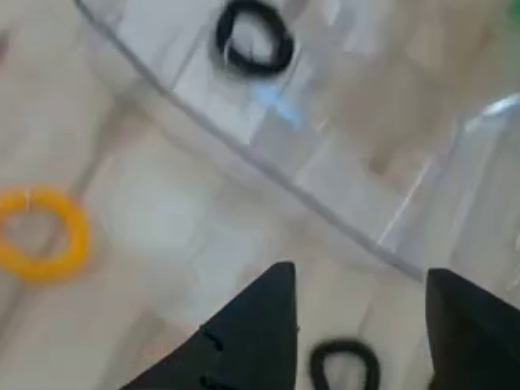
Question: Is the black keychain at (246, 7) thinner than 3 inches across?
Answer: yes

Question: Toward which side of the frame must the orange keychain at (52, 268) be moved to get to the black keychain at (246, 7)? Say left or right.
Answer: right

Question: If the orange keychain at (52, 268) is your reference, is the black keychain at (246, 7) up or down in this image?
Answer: up

